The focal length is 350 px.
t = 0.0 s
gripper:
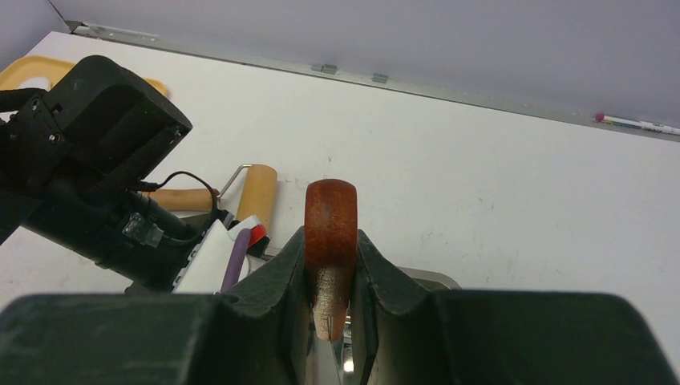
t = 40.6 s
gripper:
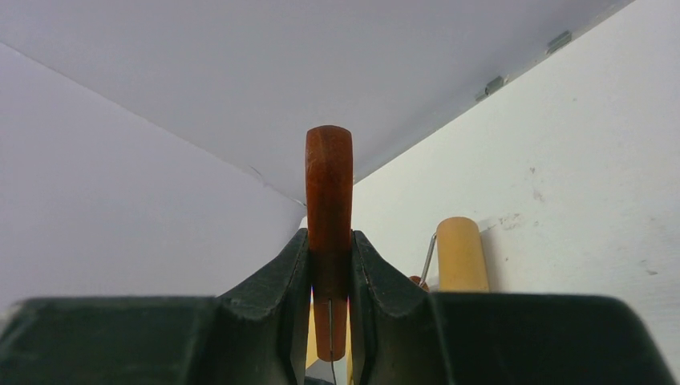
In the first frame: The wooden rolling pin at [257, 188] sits 0.431 meters from the camera.
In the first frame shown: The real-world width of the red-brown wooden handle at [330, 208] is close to 0.016 meters.
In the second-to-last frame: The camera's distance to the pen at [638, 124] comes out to 0.516 meters.
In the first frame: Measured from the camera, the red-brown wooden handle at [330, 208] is 0.105 meters away.
